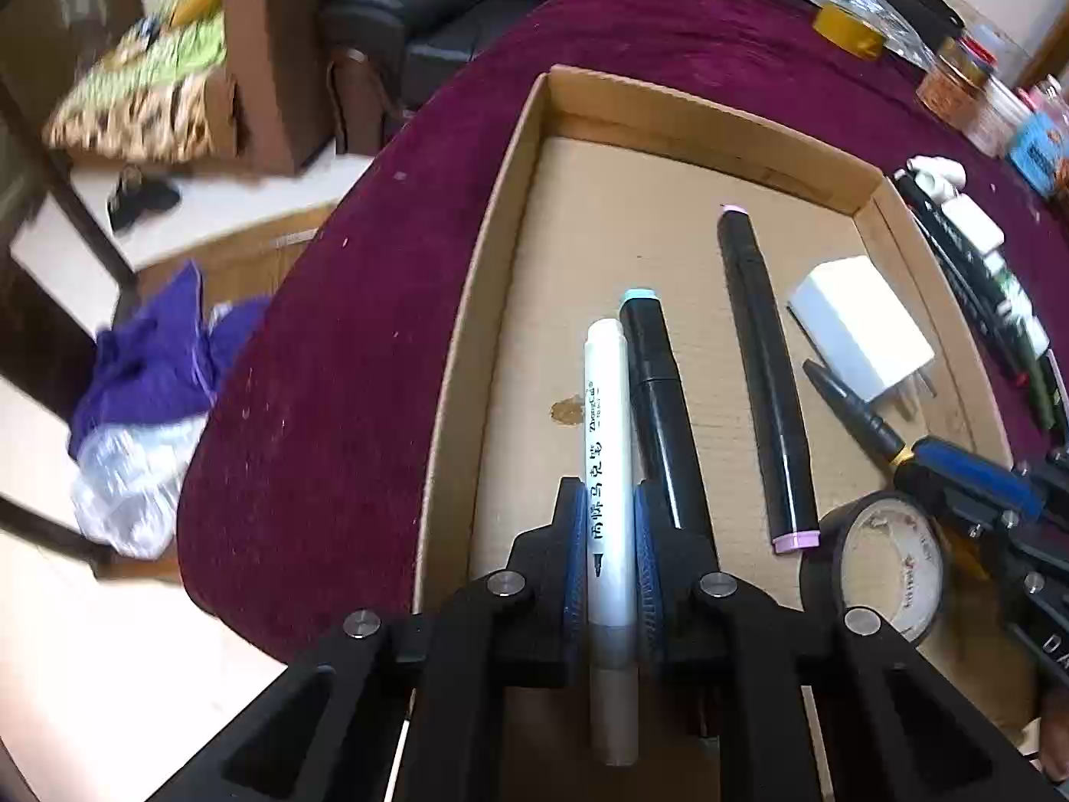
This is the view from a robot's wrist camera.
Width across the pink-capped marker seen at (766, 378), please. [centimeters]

Probably around 1.7 centimeters.

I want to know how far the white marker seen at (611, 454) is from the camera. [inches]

Depth: 5.0 inches.

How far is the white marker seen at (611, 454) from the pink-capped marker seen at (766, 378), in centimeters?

Approximately 6.5 centimeters.

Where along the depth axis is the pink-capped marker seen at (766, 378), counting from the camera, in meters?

Roughly 0.156 meters from the viewpoint.

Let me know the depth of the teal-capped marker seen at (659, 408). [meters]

Around 0.139 meters.

